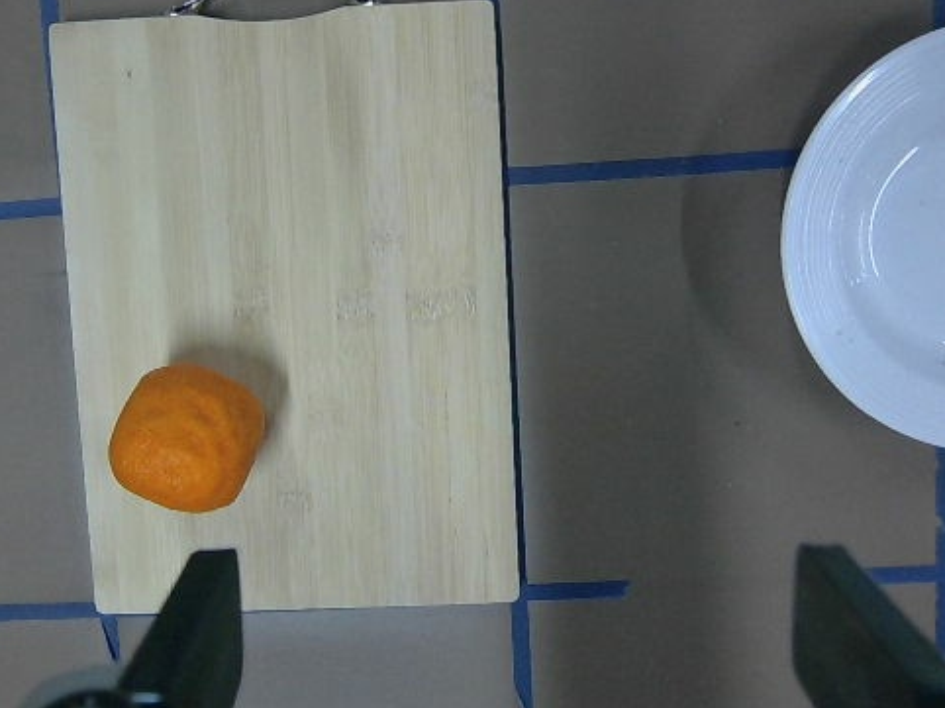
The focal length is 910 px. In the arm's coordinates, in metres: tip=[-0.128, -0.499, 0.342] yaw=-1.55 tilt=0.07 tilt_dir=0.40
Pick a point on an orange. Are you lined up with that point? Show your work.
Orange: at (187, 436)
Where the gripper would land: (483, 321)
Offset right in the image: about -0.144 m
Offset up in the image: about -0.044 m
Image right, in the arm's axes = (cos(yaw), sin(yaw)) = (cos(-1.55), sin(-1.55)) = (0.021, -1.000)
Image up, in the arm's axes = (-sin(yaw), cos(yaw)) = (1.000, 0.021)
Move = offset right * image right + offset up * image up = -0.144 * (0.021, -1.000) + (-0.044) * (1.000, 0.021) = (-0.047, 0.143) m
Target = tip + move = (-0.128, -0.499) + (-0.047, 0.143) = (-0.175, -0.356) m
Length of the move = sqrt((-0.047)^2 + 0.143^2) = 0.151 m
Lined up (within 0.02 m)? 0.151 >= 0.02, so no
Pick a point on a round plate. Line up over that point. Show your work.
Round plate: at (924, 197)
Where the gripper would land: (483, 321)
Offset right in the image: about 0.239 m
Offset up in the image: about 0.062 m
Image right, in the arm's axes = (cos(yaw), sin(yaw)) = (cos(-1.55), sin(-1.55)) = (0.021, -1.000)
Image up, in the arm's axes = (-sin(yaw), cos(yaw)) = (1.000, 0.021)
Move = offset right * image right + offset up * image up = 0.239 * (0.021, -1.000) + 0.062 * (1.000, 0.021) = (0.067, -0.238) m
Target = tip + move = (-0.128, -0.499) + (0.067, -0.238) = (-0.061, -0.737) m
Length of the move = sqrt(0.067^2 + (-0.238)^2) = 0.247 m
Already lined up (within 0.02 m)? 0.247 >= 0.02, so no
